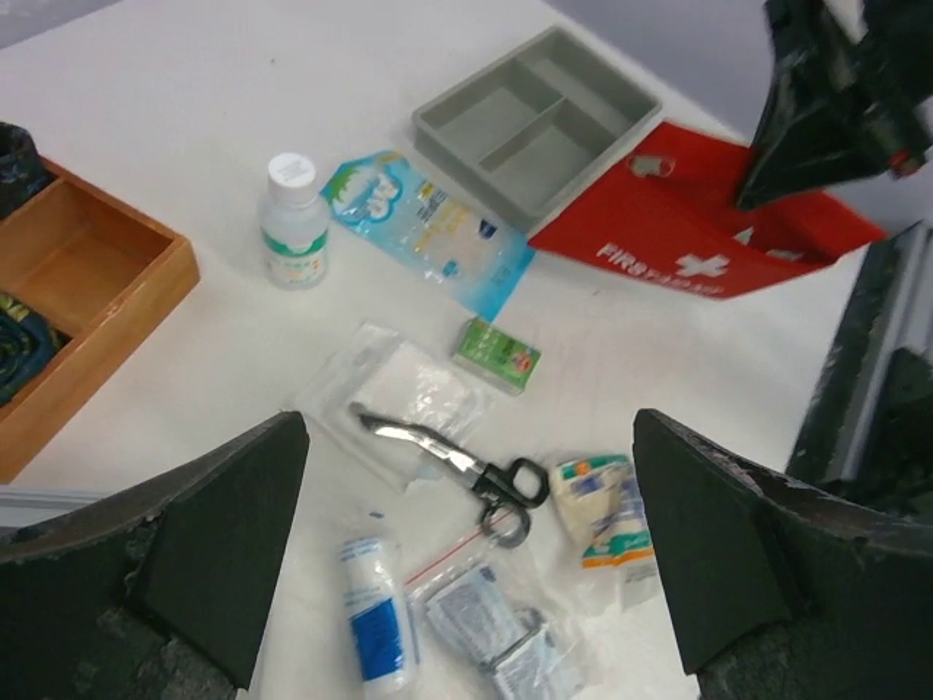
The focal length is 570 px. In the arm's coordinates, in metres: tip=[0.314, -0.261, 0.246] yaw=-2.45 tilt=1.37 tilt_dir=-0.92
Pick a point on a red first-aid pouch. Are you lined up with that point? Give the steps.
Red first-aid pouch: at (659, 222)
Where the gripper would land, going straight down: (399, 550)
Offset right in the picture ≈ 0.143 m
Offset up in the picture ≈ 0.182 m
Picture right, in the arm's axes = (cos(yaw), sin(yaw)) = (cos(-2.45), sin(-2.45)) = (-0.770, -0.638)
Picture up, in the arm's axes = (-sin(yaw), cos(yaw)) = (0.638, -0.770)
Move = offset right · picture right + offset up · picture up = 0.143 · (-0.770, -0.638) + 0.182 · (0.638, -0.770) = (0.006, -0.231) m
Goal = tip + move = (0.314, -0.261) + (0.006, -0.231) = (0.320, -0.492) m
Length of the move = √(0.006² + (-0.231)²) = 0.231 m
Lined up (within 0.02 m)? 0.231 ≥ 0.02, so no
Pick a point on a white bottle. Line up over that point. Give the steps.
White bottle: at (293, 212)
Where the gripper would land, going straight down: (399, 550)
Offset right in the picture ≈ -0.082 m
Offset up in the picture ≈ 0.190 m
Picture right, in the arm's axes = (cos(yaw), sin(yaw)) = (cos(-2.45), sin(-2.45)) = (-0.770, -0.638)
Picture up, in the arm's axes = (-sin(yaw), cos(yaw)) = (0.638, -0.770)
Move = offset right · picture right + offset up · picture up = -0.082 · (-0.770, -0.638) + 0.190 · (0.638, -0.770) = (0.184, -0.094) m
Goal = tip + move = (0.314, -0.261) + (0.184, -0.094) = (0.498, -0.355) m
Length of the move = √(0.184² + (-0.094)²) = 0.207 m
Lined up already (within 0.02 m)? 0.207 ≥ 0.02, so no
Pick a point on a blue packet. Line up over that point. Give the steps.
Blue packet: at (381, 197)
Where the gripper would land, going straight down: (399, 550)
Offset right in the picture ≈ -0.029 m
Offset up in the picture ≈ 0.268 m
Picture right, in the arm's axes = (cos(yaw), sin(yaw)) = (cos(-2.45), sin(-2.45)) = (-0.770, -0.638)
Picture up, in the arm's axes = (-sin(yaw), cos(yaw)) = (0.638, -0.770)
Move = offset right · picture right + offset up · picture up = -0.029 · (-0.770, -0.638) + 0.268 · (0.638, -0.770) = (0.193, -0.188) m
Goal = tip + move = (0.314, -0.261) + (0.193, -0.188) = (0.507, -0.449) m
Length of the move = √(0.193² + (-0.188)²) = 0.269 m
Lined up already (within 0.02 m)? 0.269 ≥ 0.02, so no
